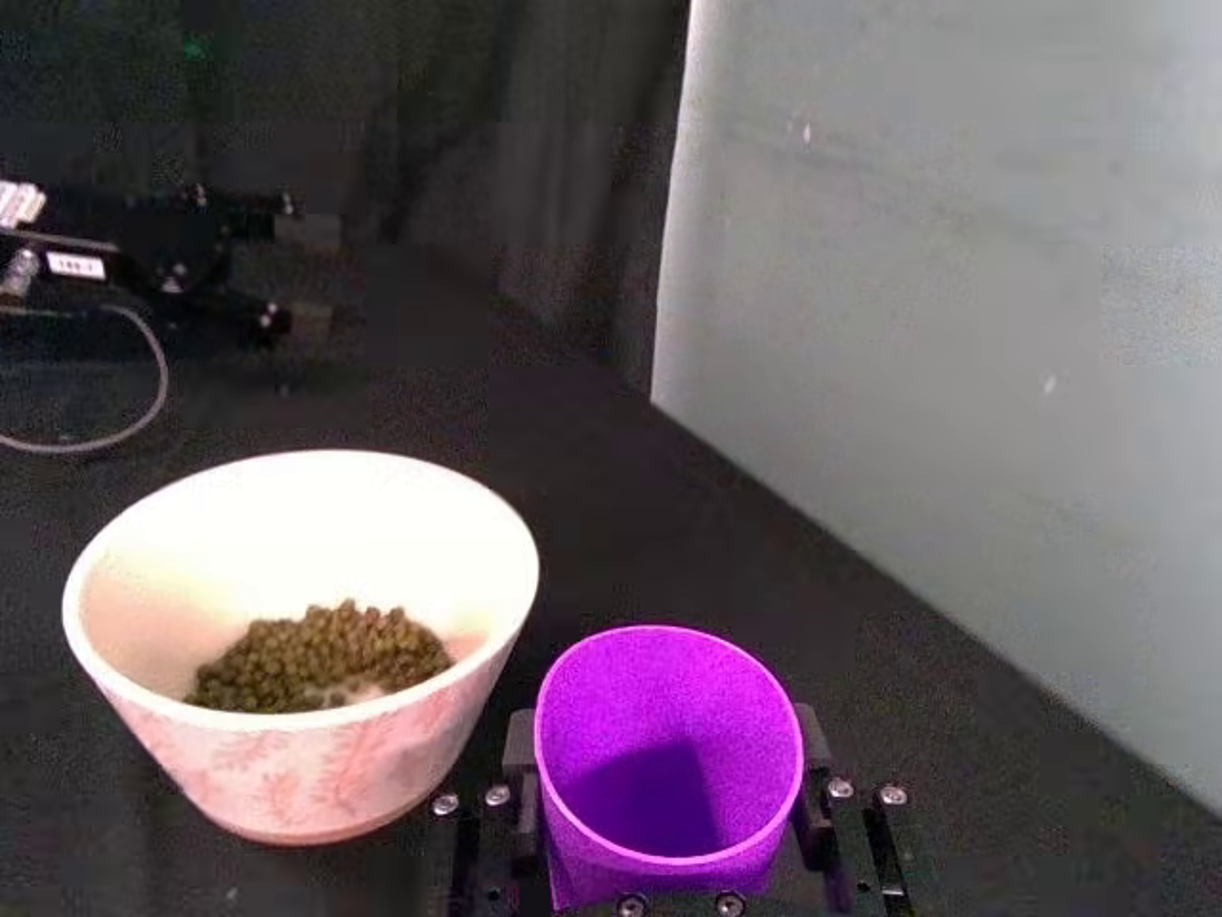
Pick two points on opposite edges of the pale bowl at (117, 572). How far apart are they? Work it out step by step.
Real size: about 12.9 cm
Edges: (156, 759), (471, 478)
Size in the image = sqrt((471 - 156)^2 + (759 - 478)^2) = 422 px
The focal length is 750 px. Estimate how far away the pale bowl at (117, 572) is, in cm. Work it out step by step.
Depth = focal length * real size / size in the image = 750 * 12.9 / 422 = 22.9 cm
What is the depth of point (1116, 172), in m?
0.539
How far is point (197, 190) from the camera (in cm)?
38.9
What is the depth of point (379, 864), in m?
0.228
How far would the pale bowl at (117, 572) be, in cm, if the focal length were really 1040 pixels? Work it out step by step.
Depth = focal length * real size / size in the image = 1040 * 12.9 / 422 = 31.8 cm
